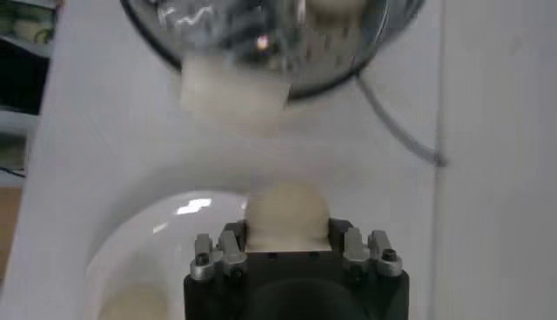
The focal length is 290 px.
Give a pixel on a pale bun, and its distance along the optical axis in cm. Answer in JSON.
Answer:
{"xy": [287, 213], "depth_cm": 22.2}

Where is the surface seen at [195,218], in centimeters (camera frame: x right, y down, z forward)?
(-11.4, 7.1, 38.2)

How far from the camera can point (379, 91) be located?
470 mm

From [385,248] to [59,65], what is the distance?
462 mm

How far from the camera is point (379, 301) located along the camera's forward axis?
0.448 ft

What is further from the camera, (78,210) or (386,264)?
(78,210)

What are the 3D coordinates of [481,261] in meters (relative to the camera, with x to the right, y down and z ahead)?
(0.329, 0.157, 0.464)

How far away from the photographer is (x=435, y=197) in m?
0.467

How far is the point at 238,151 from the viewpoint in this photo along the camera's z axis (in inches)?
16.46

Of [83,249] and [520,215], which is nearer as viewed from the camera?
[83,249]

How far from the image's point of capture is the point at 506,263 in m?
0.471

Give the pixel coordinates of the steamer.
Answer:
[262,43]

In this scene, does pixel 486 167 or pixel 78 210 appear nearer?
pixel 78 210

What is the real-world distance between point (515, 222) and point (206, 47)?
557 mm

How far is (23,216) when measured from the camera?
361 mm

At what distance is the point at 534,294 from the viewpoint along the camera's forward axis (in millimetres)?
475

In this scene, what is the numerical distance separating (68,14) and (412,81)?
0.532 meters

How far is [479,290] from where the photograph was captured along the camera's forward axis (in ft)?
1.501

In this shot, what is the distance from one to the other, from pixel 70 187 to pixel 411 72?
1.785ft
